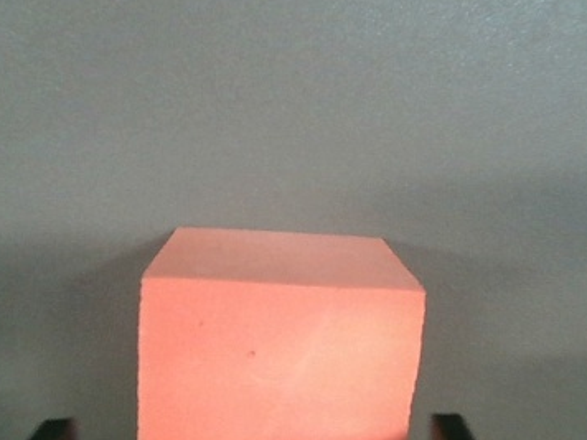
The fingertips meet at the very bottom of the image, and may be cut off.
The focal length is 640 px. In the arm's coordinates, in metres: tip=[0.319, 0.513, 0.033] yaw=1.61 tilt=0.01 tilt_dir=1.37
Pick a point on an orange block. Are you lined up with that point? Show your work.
Orange block: pixel (279, 374)
Spot straight below the gripper: (256, 427)
Gap right in the image ≈ 0.007 m
Gap up in the image ≈ 0.024 m
Image right, in the arm's axes = (cos(yaw), sin(yaw)) = (cos(1.61), sin(1.61)) = (-0.039, 0.999)
Image up, in the arm's axes = (-sin(yaw), cos(yaw)) = (-0.999, -0.039)
Move = gap right × image right + gap up × image up = 0.007 × (-0.039, 0.999) + 0.024 × (-0.999, -0.039) = (-0.024, 0.006) m
New position = tip + move = (0.319, 0.513) + (-0.024, 0.006) = (0.295, 0.519) m
Length of the move = √((-0.024)² + 0.006²) = 0.025 m
Lined up (within 0.02 m)? 0.025 ≥ 0.02, so no
